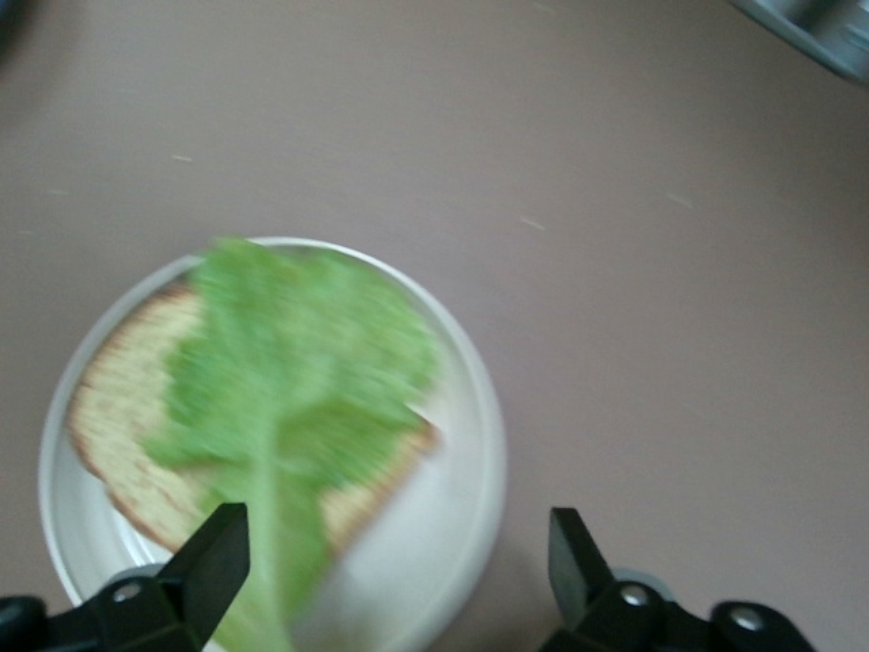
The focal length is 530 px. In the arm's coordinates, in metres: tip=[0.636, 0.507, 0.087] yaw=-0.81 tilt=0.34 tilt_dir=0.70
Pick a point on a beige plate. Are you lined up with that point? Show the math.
Beige plate: at (448, 530)
Spot straight below the gripper: (410, 495)
Error right in the picture ≈ 0.017 m
Error up in the picture ≈ -0.015 m
Picture right, in the arm's axes = (cos(yaw), sin(yaw)) = (cos(-0.81), sin(-0.81)) = (0.689, -0.724)
Picture up, in the arm's axes = (-sin(yaw), cos(yaw)) = (0.724, 0.689)
Move = error right · picture right + error up · picture up = 0.017 · (0.689, -0.724) + (-0.015) · (0.724, 0.689) = (0.001, -0.023) m
Target = tip + move = (0.636, 0.507) + (0.001, -0.023) = (0.637, 0.484) m
Distance to move = √(0.001² + (-0.023)²) = 0.023 m
Lined up (within 0.02 m)? 0.023 ≥ 0.02, so no
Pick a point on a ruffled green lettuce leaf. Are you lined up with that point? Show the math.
Ruffled green lettuce leaf: at (306, 368)
Spot straight below the gripper: (410, 495)
Error right in the picture ≈ -0.042 m
Error up in the picture ≈ 0.056 m
Picture right, in the arm's axes = (cos(yaw), sin(yaw)) = (cos(-0.81), sin(-0.81)) = (0.689, -0.724)
Picture up, in the arm's axes = (-sin(yaw), cos(yaw)) = (0.724, 0.689)
Move = error right · picture right + error up · picture up = -0.042 · (0.689, -0.724) + 0.056 · (0.724, 0.689) = (0.012, 0.069) m
Target = tip + move = (0.636, 0.507) + (0.012, 0.069) = (0.648, 0.576) m
Distance to move = √(0.012² + 0.069²) = 0.070 m
Lined up (within 0.02 m)? 0.070 ≥ 0.02, so no
